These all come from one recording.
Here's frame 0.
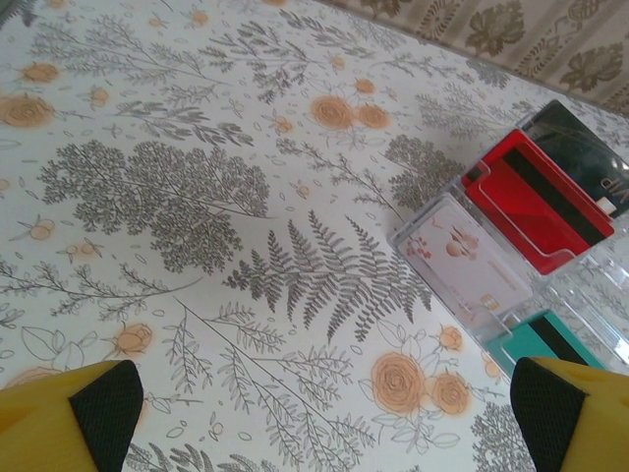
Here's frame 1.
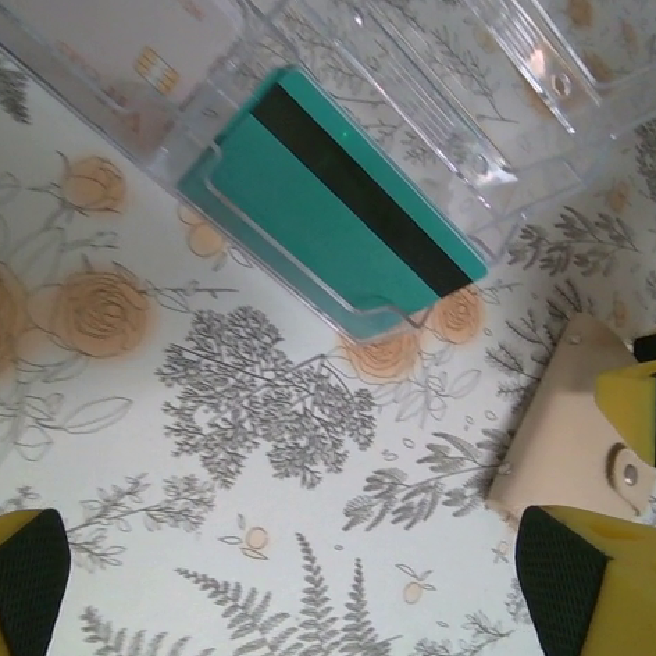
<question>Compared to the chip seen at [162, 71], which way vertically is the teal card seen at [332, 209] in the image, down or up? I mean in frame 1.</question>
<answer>down</answer>
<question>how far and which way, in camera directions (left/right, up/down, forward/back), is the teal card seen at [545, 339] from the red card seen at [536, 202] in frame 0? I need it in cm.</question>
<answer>right by 0.4, down by 9.6 and back by 0.5</answer>
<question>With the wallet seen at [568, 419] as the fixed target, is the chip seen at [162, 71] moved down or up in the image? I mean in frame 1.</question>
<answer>down</answer>
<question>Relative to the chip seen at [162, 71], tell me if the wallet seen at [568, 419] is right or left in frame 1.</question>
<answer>right</answer>
